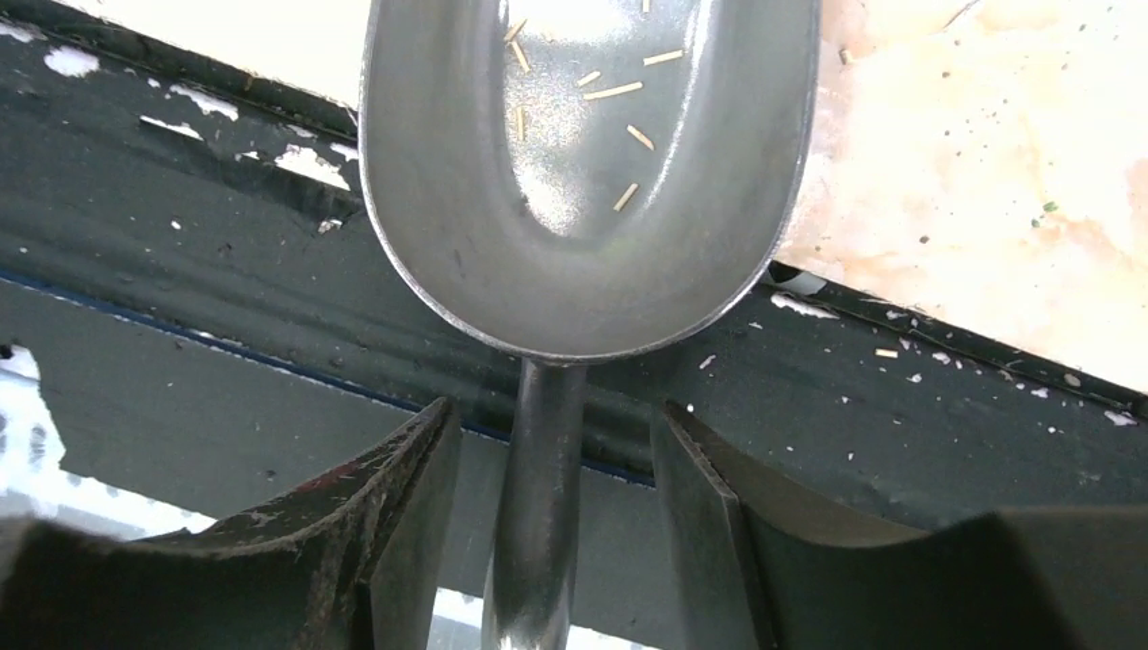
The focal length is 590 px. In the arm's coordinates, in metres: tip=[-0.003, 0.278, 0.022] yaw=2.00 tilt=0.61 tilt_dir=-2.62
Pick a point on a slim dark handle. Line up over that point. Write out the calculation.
Slim dark handle: pixel (528, 596)
Where the gripper would land: (558, 409)
Gap right in the image ≈ -0.003 m
Gap up in the image ≈ -0.028 m
Image right, in the arm's axes = (cos(yaw), sin(yaw)) = (cos(2.00), sin(2.00)) = (-0.416, 0.909)
Image up, in the arm's axes = (-sin(yaw), cos(yaw)) = (-0.909, -0.416)
Move = gap right × image right + gap up × image up = -0.003 × (-0.416, 0.909) + (-0.028) × (-0.909, -0.416) = (0.027, 0.009) m
Target = tip + move = (-0.003, 0.278) + (0.027, 0.009) = (0.024, 0.287) m
Length of the move = √(0.027² + 0.009²) = 0.028 m
Lined up before the move (within 0.02 m)? 0.028 ≥ 0.02, so no
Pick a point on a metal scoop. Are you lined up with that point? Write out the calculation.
Metal scoop: pixel (584, 127)
Where the gripper would land: (558, 409)
Gap right in the image ≈ 0.005 m
Gap up in the image ≈ 0.069 m
Image right, in the arm's axes = (cos(yaw), sin(yaw)) = (cos(2.00), sin(2.00)) = (-0.416, 0.909)
Image up, in the arm's axes = (-sin(yaw), cos(yaw)) = (-0.909, -0.416)
Move = gap right × image right + gap up × image up = 0.005 × (-0.416, 0.909) + 0.069 × (-0.909, -0.416) = (-0.065, -0.024) m
Target = tip + move = (-0.003, 0.278) + (-0.065, -0.024) = (-0.068, 0.254) m
Length of the move = √((-0.065)² + (-0.024)²) = 0.069 m
Lined up (within 0.02 m)? 0.069 ≥ 0.02, so no
